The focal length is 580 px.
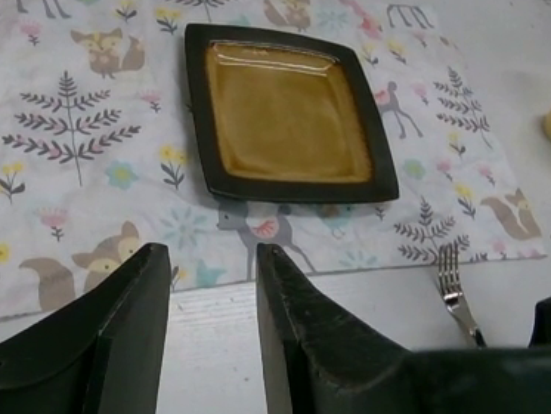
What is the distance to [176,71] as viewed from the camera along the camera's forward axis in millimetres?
555

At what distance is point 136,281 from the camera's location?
0.360 feet

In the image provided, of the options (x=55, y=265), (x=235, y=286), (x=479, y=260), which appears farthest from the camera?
(x=479, y=260)

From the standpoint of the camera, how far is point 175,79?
55.1cm

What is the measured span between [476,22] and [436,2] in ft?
0.207

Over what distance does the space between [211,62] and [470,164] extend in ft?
0.998

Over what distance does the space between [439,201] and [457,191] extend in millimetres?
31

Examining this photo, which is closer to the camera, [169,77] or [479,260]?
[169,77]

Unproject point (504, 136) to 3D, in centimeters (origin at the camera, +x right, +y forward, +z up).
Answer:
(27.0, 70.1, 8.3)

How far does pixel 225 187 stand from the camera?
0.492 m

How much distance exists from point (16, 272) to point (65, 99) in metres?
0.166

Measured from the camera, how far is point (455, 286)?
0.560 metres

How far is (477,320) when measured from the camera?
55.1 cm

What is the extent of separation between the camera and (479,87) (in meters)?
0.729

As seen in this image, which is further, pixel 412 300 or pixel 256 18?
pixel 256 18

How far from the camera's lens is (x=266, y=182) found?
0.513 m

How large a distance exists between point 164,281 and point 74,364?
0.222 feet

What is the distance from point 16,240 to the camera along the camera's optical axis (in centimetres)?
41.9

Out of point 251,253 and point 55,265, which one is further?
point 251,253

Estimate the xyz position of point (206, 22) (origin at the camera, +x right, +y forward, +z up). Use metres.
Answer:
(-0.074, 0.604, 0.195)

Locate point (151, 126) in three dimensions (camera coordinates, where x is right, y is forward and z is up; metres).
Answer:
(-0.112, 0.514, 0.073)

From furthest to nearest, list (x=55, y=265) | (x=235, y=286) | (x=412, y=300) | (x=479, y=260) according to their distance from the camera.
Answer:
(x=479, y=260), (x=412, y=300), (x=235, y=286), (x=55, y=265)

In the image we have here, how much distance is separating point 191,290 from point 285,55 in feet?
0.917
